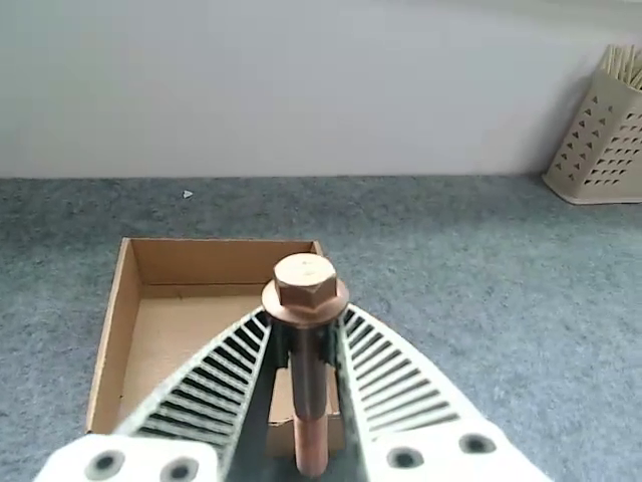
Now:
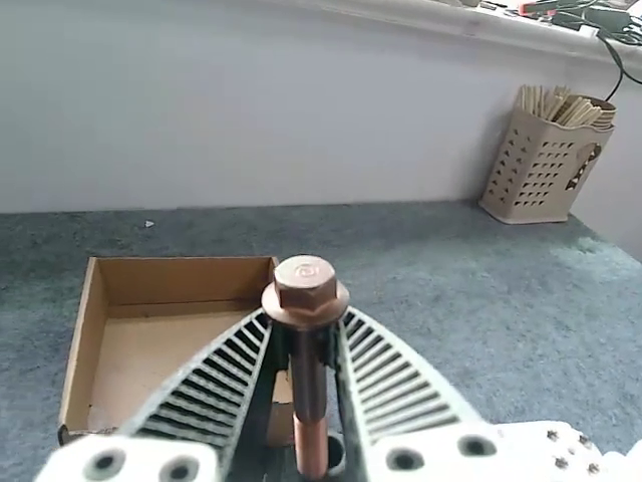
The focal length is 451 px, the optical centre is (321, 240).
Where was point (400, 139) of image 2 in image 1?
[461, 105]
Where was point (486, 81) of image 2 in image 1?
[566, 41]
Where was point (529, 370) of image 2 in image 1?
[588, 379]
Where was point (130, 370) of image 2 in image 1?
[163, 357]
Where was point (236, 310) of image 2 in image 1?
hidden
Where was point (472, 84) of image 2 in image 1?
[550, 45]
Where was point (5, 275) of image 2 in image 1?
[41, 247]
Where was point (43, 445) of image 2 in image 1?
[74, 435]
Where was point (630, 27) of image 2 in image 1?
out of view
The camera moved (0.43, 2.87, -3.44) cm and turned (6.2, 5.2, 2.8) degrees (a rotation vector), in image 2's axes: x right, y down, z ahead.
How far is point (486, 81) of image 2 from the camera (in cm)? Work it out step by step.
Same point in image 1: (566, 41)
Lens distortion: small
Corrected for the turn = (566, 41) rotated by (-6.2, -5.2, -2.8) degrees = (499, 94)
Parallax in x = 499 - 486 = 13 px
Pixels from centre = 499 - 321 = 178 px
Depth = (focal length * move right - pixels from centre * move ahead) / parallax = (451 * 0.43 - 178 * (-3.44)) / 13 = (193.93 - (-612.32)) / 13 = 806.25 / 13 = 62.0 cm
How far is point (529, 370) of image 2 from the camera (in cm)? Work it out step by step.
Same point in image 1: (588, 379)
Lens distortion: small
Corrected for the turn = (588, 379) rotated by (-6.2, -5.2, -2.8) degrees = (552, 414)
Parallax in y = 414 - 370 = 44 px
Pixels from centre = 414 - 240 = 174 px
Depth = (focal length * move down - pixels from centre * move ahead) / parallax = (451 * 2.87 - 174 * (-3.44)) / 44 = (1294.37 - (-598.56)) / 44 = 1892.93 / 44 = 43.0 cm
